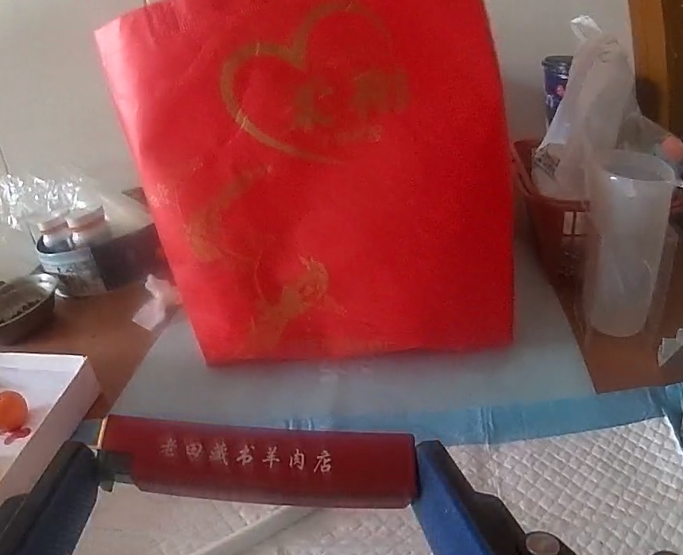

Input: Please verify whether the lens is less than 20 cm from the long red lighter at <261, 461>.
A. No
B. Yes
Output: B
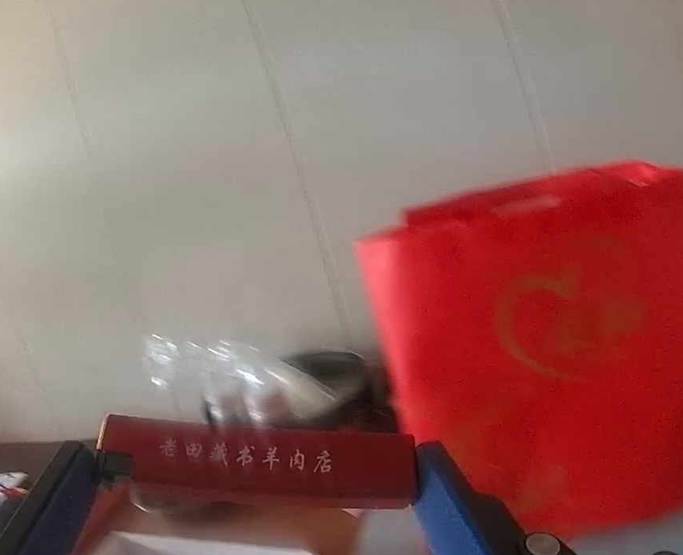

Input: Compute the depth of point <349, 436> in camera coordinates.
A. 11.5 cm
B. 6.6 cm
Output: A
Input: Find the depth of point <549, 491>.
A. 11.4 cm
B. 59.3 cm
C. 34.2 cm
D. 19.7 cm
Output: C
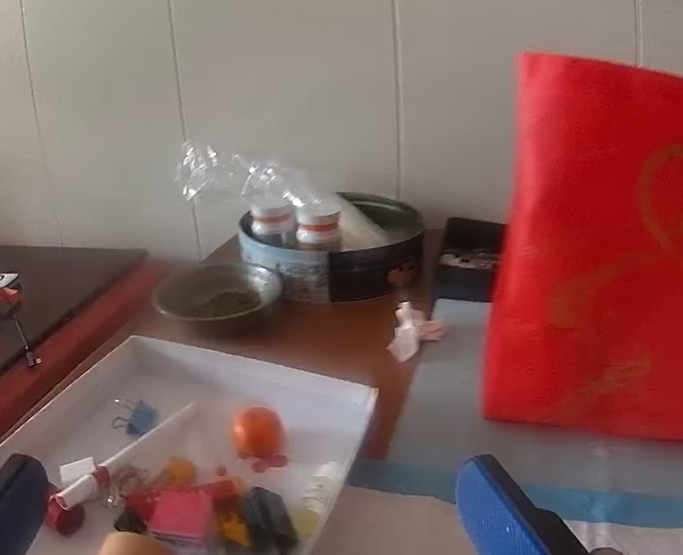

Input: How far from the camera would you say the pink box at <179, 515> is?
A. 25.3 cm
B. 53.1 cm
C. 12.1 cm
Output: A
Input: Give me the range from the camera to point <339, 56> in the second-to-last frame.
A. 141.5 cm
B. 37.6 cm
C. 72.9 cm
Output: C
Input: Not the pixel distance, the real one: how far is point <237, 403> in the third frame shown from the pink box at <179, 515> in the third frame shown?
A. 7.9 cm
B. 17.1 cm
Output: B
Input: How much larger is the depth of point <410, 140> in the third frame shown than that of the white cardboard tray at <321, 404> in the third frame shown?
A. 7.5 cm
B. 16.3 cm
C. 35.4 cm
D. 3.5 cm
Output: C
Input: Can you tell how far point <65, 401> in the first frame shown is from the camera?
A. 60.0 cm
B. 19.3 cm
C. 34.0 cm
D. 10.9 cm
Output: C
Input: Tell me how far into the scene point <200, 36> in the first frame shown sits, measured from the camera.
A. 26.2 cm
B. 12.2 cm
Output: A
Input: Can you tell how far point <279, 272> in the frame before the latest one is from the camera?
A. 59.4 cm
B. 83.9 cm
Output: B
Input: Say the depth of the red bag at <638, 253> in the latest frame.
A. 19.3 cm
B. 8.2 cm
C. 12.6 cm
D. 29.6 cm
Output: D
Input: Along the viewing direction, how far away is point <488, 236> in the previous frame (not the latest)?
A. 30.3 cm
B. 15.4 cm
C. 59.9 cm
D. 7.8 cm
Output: A
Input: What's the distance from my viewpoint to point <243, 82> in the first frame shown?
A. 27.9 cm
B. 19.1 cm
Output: A
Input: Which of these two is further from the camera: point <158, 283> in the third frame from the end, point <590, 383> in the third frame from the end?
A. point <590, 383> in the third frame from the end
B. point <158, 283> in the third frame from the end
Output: B
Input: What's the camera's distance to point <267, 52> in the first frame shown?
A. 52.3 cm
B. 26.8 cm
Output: B
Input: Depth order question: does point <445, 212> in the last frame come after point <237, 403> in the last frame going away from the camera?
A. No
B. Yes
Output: B
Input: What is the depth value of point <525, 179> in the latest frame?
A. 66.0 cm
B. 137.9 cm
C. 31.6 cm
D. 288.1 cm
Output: C
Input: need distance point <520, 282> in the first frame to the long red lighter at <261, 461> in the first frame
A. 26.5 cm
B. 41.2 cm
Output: B
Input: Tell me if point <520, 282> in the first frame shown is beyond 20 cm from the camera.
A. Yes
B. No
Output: A
